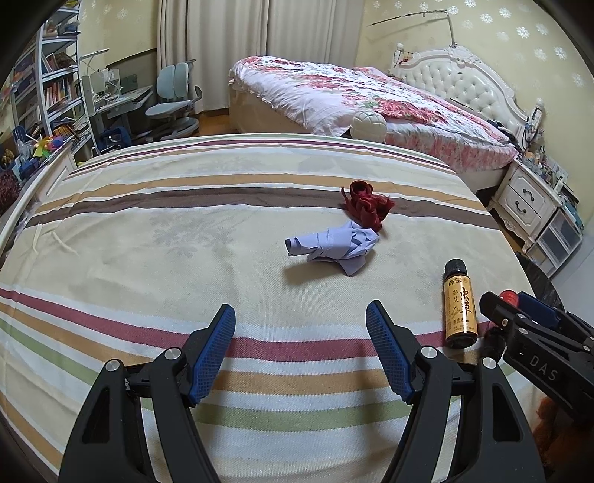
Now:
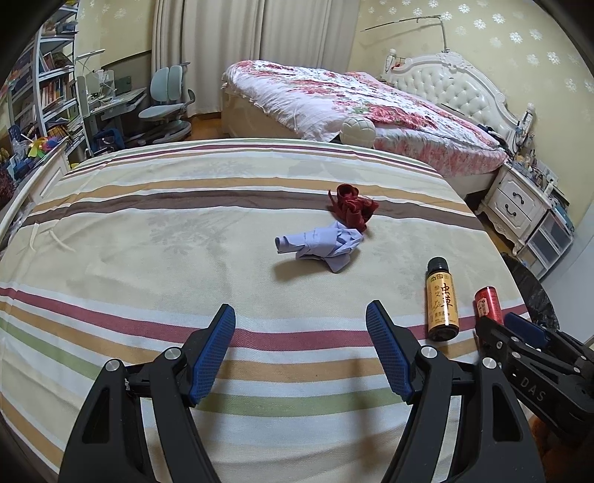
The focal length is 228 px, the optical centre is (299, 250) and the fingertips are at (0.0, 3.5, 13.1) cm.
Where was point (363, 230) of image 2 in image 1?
[378, 229]
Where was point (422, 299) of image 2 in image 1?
[439, 304]
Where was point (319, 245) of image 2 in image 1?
[332, 247]
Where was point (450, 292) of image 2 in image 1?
[469, 297]
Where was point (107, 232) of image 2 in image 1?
[109, 233]
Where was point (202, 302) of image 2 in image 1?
[207, 308]
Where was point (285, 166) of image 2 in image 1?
[295, 162]
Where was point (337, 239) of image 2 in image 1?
[352, 240]
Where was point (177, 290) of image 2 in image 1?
[181, 295]
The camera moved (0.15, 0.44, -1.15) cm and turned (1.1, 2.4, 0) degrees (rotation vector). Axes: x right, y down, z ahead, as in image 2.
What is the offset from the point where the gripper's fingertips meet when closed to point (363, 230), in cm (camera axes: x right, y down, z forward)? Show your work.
Same point in image 1: (378, 229)
Lens distortion: small
Without the rotation = (378, 229) rotated by (-1.1, -2.4, 0) degrees = (367, 234)
Shift in x = 367 - 363 = 4 px, too small to triangulate
Depth ≈ 20.0 cm
Right of the camera = (x - centre x) × depth / focal length = (363 - 299) × 20.0 / 228 = 5.6 cm
Down from the camera = (y - centre y) × depth / focal length = (230 - 250) × 20.0 / 228 = -1.8 cm
From the fingertips = (right, down, depth) - fingertips = (5.6, -1.8, 20.0) - (0.0, 3.5, 13.1) = (5.6, -5.3, 6.9) cm
Between the fingers? no
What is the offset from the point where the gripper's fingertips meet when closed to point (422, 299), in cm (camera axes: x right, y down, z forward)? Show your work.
Same point in image 1: (439, 304)
Lens distortion: too large to triangulate
Depth ≈ 16.4 cm
Right of the camera ≈ 10.0 cm
Down from the camera ≈ 4.0 cm
From the fingertips = (right, down, depth) - fingertips = (10.0, 4.0, 16.4) - (0.0, 3.5, 13.1) = (10.0, 0.5, 3.3) cm
Between the fingers? no
